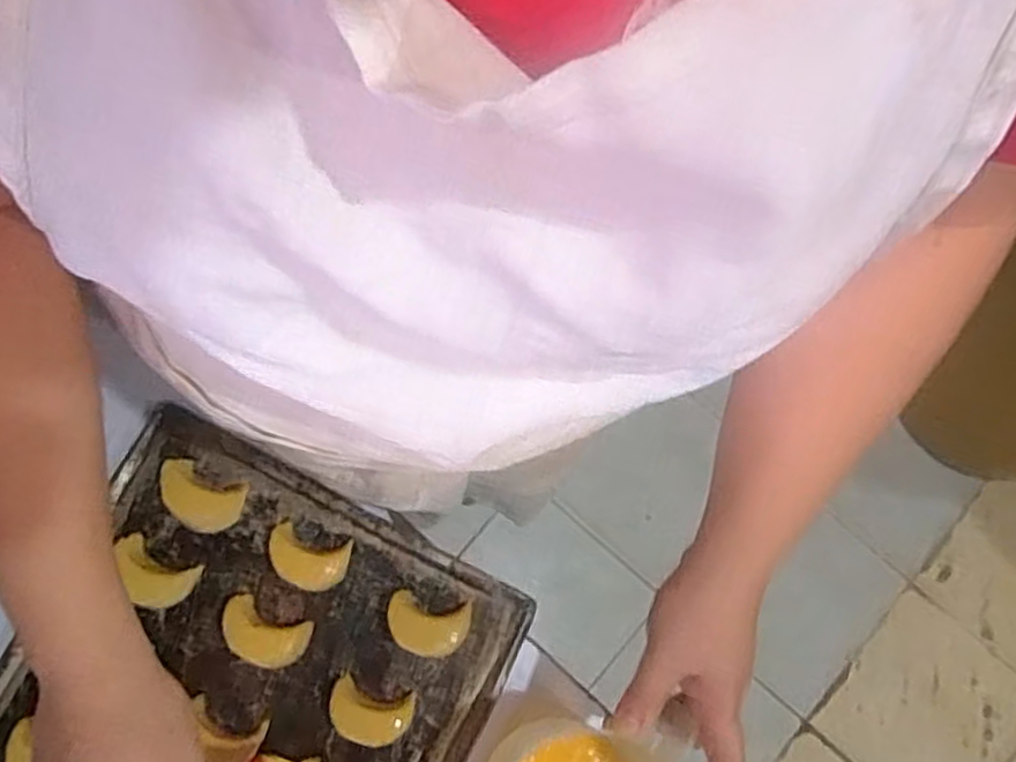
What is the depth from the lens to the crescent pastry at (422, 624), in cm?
59.6
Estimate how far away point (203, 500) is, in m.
0.596
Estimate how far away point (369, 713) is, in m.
0.578
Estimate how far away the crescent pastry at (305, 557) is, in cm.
60.6
